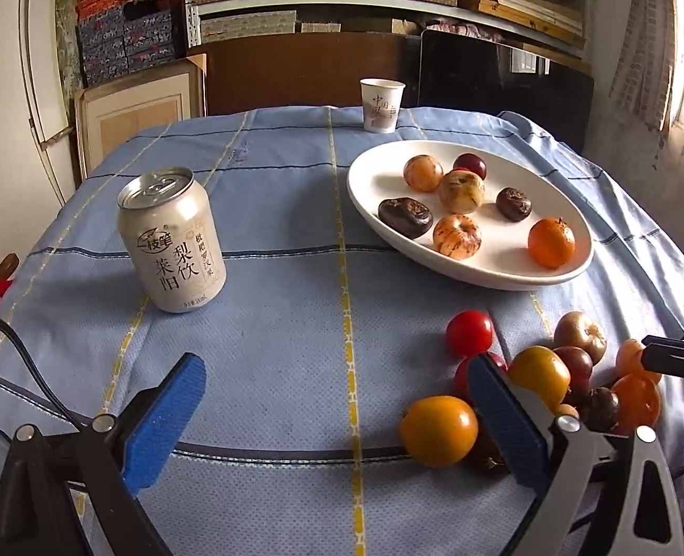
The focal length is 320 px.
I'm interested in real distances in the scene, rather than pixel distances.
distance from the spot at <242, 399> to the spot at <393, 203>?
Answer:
19.1 centimeters
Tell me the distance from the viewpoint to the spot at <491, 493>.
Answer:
13.0 centimeters from the camera.
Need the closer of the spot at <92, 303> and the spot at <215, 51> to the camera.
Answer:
the spot at <92, 303>
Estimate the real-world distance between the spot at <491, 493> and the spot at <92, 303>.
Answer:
It comes to 31.3 centimeters.
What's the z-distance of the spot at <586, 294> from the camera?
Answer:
That's 23.9 centimeters.
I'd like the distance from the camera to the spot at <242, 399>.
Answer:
Close to 17.2 centimeters.
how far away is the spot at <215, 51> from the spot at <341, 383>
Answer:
About 134.1 centimeters.
